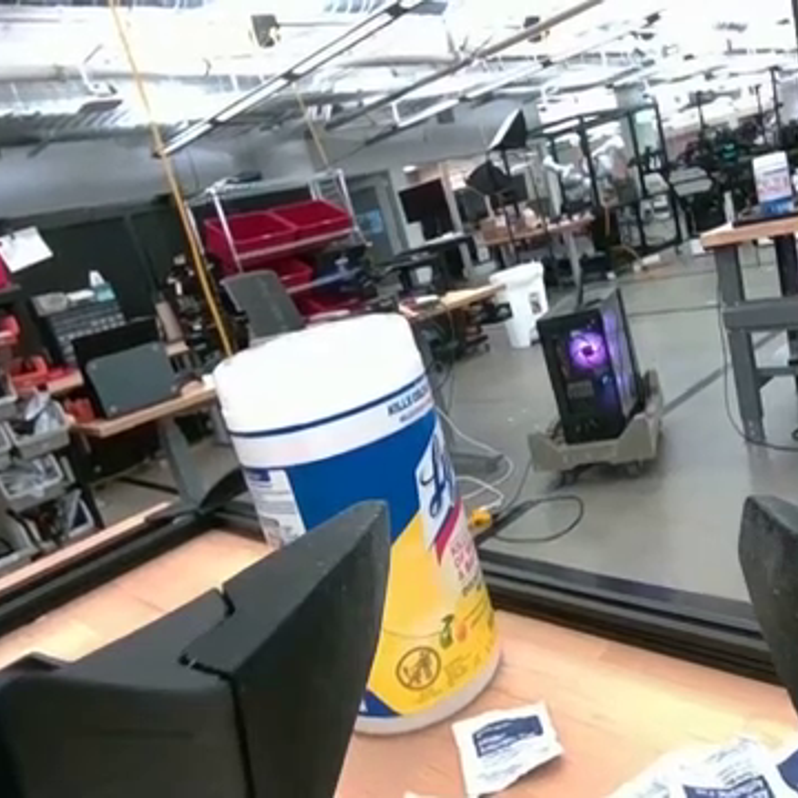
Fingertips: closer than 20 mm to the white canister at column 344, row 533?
no
